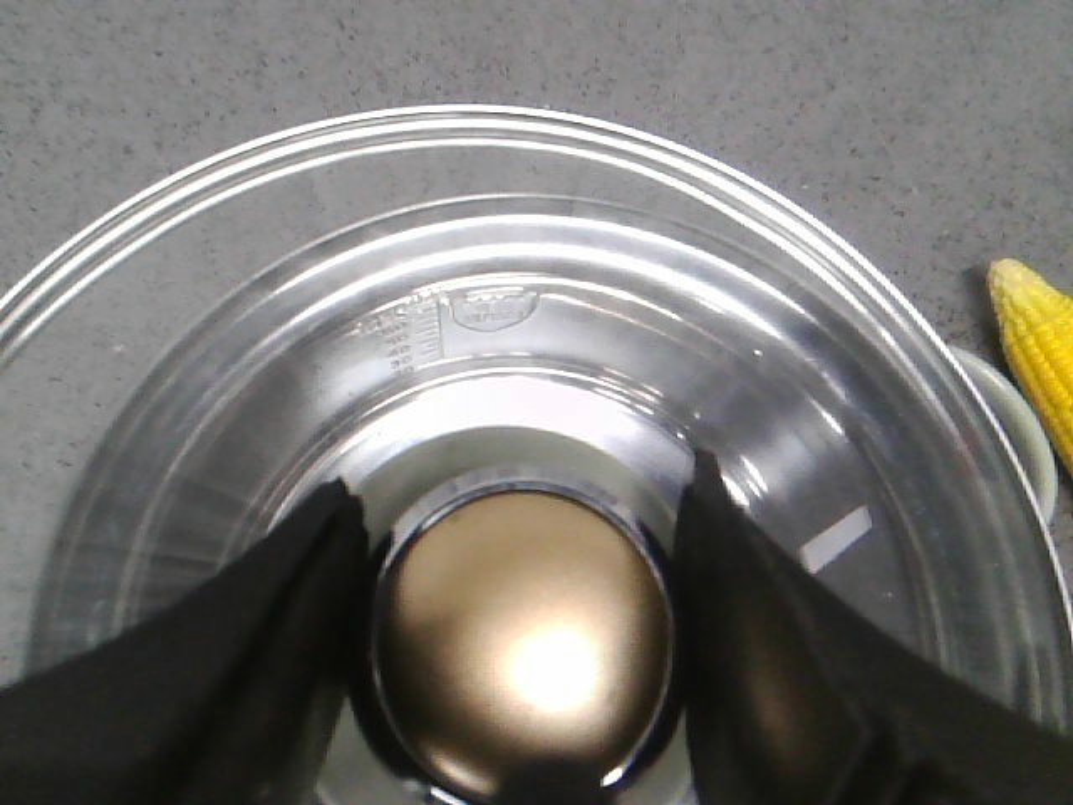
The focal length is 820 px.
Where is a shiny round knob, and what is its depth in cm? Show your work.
Position in the image: (523, 644)
Endpoints: (375, 665), (672, 619)
Apparent span = √((672 - 375)² + (665 - 619)²) = 301 px
Real span ≈ 3.7 cm
Distance = focal length × real span / apparent span = 820 × 3.7 / 301 = 10.1 cm
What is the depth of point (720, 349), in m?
0.183
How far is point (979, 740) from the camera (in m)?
0.066
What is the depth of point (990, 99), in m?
0.450
